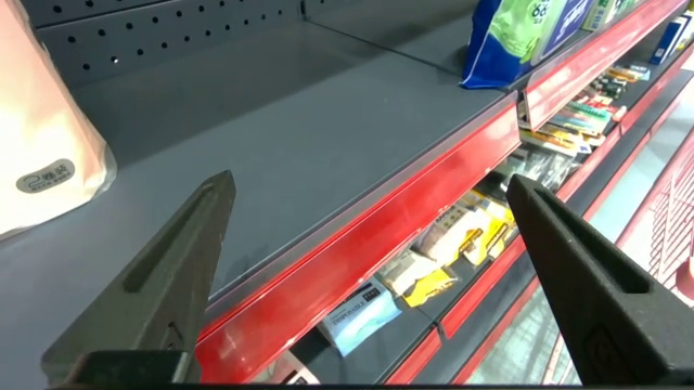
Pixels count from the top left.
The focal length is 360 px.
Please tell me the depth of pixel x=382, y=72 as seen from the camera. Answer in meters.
Roughly 0.351 meters.
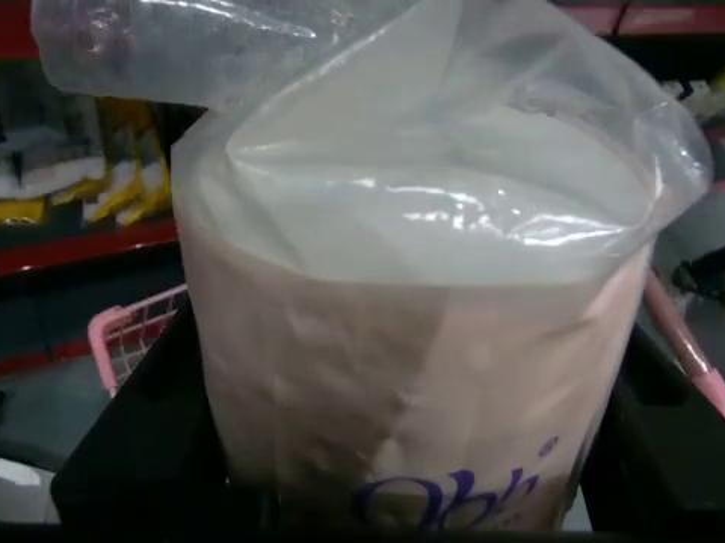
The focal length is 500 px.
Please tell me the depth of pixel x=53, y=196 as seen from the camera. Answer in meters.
Roughly 0.734 meters.
